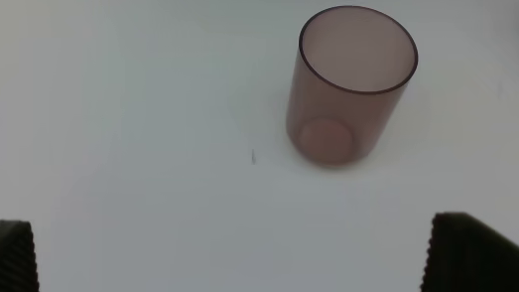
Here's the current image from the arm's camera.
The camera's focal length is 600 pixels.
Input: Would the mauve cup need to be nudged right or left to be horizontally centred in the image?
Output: left
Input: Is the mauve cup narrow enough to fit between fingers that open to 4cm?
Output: no
